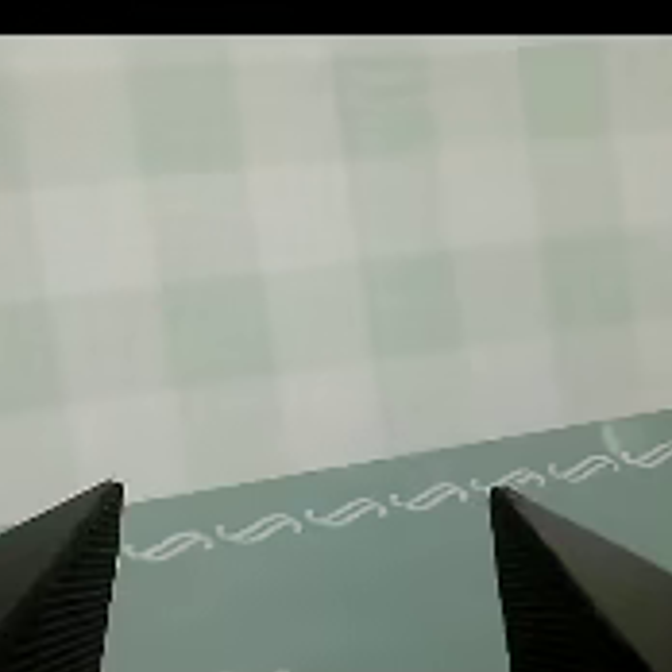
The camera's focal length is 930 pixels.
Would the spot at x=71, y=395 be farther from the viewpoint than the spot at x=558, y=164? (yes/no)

no

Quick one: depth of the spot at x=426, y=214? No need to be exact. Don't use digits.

thirty-seven centimetres

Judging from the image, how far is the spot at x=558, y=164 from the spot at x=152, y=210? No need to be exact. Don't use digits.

seventeen centimetres

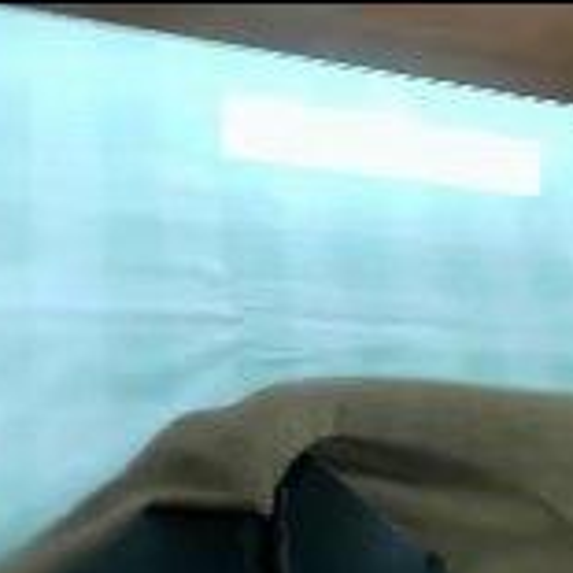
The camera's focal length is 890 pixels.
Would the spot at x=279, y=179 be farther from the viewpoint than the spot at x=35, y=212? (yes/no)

yes

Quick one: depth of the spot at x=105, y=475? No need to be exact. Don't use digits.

forty-five centimetres

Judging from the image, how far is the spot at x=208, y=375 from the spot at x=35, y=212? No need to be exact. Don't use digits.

thirteen centimetres

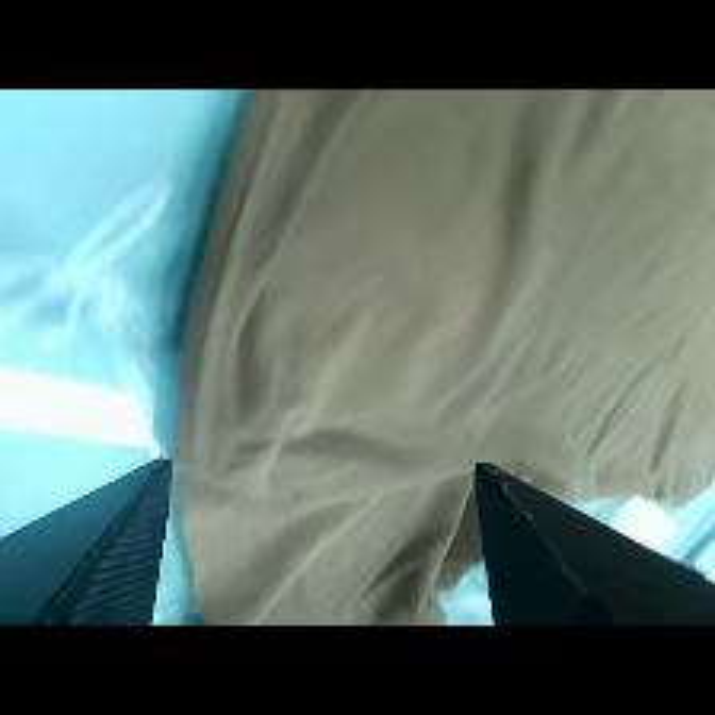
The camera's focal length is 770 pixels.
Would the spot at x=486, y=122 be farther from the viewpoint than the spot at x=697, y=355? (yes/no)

no

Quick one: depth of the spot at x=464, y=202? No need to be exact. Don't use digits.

twenty-four centimetres

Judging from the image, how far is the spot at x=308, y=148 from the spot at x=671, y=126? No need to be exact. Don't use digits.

seventeen centimetres

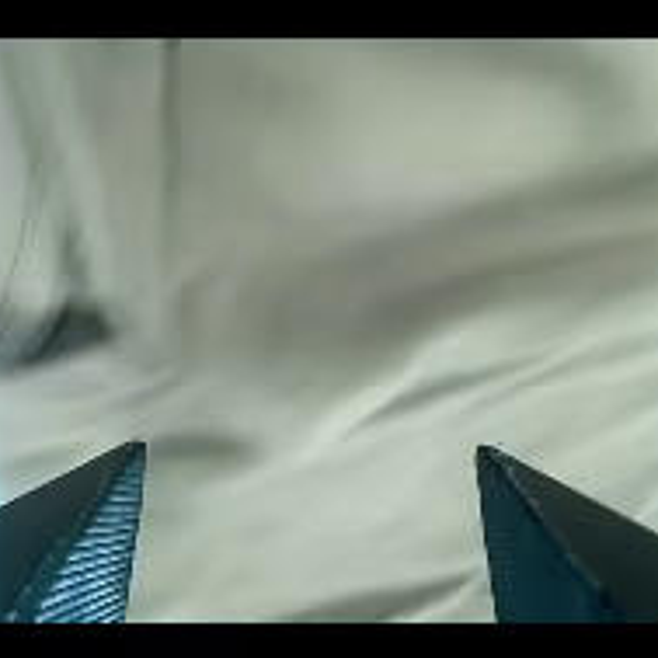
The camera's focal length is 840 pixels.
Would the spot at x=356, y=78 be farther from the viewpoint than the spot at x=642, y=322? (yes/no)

no

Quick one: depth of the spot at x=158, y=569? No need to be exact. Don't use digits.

twenty-five centimetres

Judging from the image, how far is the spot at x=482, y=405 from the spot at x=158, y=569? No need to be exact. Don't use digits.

eleven centimetres

